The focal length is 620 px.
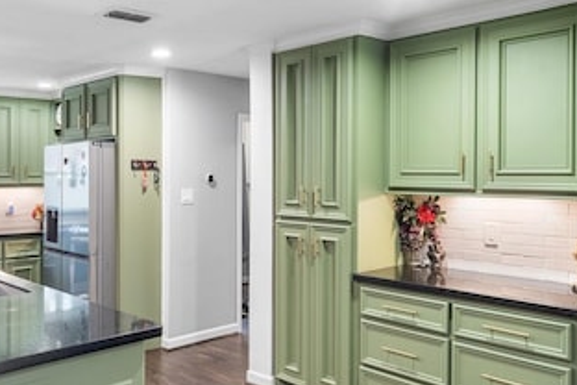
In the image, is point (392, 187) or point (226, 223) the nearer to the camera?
point (392, 187)

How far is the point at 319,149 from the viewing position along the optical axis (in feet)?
12.8

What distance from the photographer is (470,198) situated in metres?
3.83

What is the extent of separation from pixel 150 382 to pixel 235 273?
151 cm

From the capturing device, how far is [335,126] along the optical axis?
3805 millimetres

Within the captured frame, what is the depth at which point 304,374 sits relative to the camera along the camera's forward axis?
4016 millimetres

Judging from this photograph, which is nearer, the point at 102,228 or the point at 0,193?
the point at 102,228

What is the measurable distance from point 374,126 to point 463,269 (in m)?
1.02

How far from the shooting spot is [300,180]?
4.04 meters

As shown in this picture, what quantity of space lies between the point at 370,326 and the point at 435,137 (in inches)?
45.2

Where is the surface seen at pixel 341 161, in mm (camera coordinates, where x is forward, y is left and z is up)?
(3750, -311, 187)

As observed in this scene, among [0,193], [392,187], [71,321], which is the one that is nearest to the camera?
[71,321]

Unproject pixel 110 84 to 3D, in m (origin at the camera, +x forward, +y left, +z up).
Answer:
(4.99, 1.49, 0.90)

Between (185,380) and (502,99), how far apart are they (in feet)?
9.21

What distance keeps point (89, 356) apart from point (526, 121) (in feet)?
7.82

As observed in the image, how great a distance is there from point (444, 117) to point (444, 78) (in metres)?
0.22

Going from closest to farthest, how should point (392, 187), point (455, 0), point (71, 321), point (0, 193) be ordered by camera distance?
point (71, 321) < point (455, 0) < point (392, 187) < point (0, 193)

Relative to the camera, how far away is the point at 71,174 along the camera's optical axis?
5143 millimetres

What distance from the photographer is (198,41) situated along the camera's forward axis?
4076mm

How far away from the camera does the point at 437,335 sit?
131 inches

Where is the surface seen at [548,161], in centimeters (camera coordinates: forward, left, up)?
(313, -127, 15)

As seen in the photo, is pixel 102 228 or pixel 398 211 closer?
pixel 398 211

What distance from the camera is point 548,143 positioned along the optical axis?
3126mm
